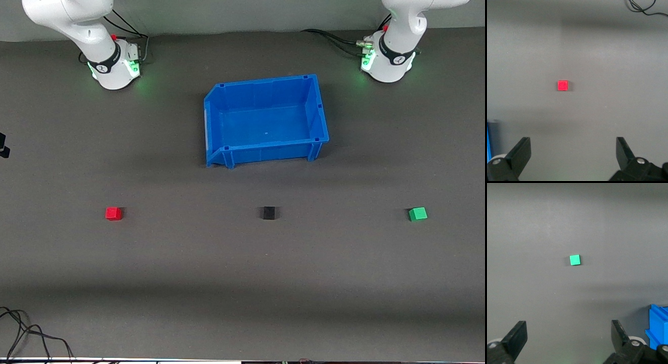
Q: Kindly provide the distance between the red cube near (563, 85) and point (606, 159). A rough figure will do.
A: 39 cm
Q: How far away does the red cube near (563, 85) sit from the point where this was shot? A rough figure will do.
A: 57 cm
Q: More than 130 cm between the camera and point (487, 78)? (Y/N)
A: N
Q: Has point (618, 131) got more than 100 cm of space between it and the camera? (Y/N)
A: N
